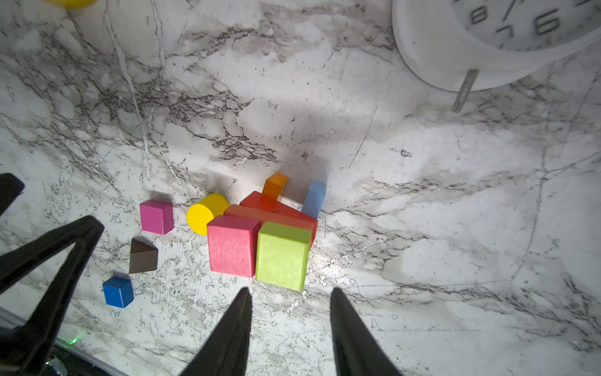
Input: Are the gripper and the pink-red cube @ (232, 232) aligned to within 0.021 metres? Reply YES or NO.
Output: NO.
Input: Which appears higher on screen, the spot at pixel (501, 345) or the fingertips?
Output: The fingertips are higher in the photo.
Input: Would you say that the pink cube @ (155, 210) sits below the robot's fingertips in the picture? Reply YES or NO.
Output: NO.
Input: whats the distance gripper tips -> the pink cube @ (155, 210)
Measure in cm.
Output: I'd put it at 19.9 centimetres.
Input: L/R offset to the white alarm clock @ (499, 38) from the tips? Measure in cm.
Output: Close to 11.4 centimetres to the right.
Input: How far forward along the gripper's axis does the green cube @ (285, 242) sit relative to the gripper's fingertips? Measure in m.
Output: Approx. 0.030 metres.
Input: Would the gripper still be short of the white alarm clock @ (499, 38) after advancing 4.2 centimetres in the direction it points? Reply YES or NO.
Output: YES.
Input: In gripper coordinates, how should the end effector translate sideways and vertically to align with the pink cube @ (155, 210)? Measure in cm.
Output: Move the gripper 14.6 centimetres to the left and 4.1 centimetres down.
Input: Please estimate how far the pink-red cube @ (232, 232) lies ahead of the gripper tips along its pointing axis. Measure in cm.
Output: Still 3.6 centimetres.
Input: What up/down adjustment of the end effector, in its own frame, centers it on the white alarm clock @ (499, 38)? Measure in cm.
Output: The gripper should go 10.1 centimetres up.
